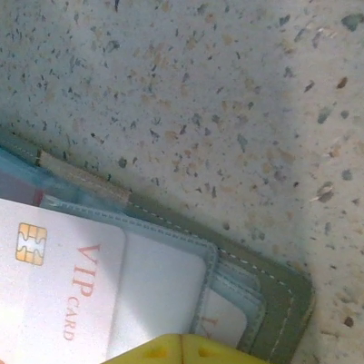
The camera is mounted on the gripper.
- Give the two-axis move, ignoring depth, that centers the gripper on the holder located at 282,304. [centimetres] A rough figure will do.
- Right: 2 cm and up: 2 cm
